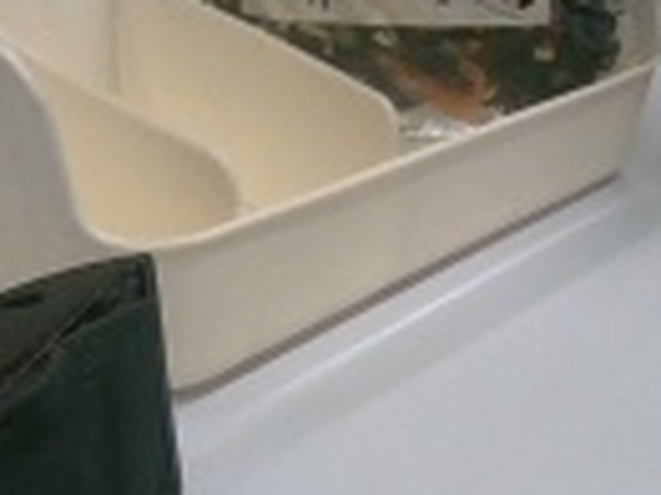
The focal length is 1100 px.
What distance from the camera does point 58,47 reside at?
372mm

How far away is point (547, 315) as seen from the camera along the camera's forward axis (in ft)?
1.059

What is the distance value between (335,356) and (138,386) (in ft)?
0.711

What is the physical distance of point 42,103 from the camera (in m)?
0.240

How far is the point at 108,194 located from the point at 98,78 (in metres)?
0.098

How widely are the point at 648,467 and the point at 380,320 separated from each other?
9.0 centimetres

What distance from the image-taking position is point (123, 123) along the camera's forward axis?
0.942 ft

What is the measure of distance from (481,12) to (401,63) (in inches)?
1.24

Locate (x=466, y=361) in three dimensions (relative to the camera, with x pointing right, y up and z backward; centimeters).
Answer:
(3.8, -3.2, -30.5)

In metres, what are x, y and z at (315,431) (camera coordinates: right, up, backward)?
(-0.003, -0.046, -0.280)

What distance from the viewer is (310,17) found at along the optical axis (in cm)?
35.9

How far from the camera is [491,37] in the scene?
13.89 inches

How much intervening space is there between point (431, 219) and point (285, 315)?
54mm

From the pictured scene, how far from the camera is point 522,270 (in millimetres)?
344

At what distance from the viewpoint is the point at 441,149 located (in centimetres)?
30.3

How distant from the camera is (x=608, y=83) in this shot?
0.350m

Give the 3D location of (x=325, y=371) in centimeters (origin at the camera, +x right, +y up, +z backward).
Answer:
(0.0, -3.3, -30.1)
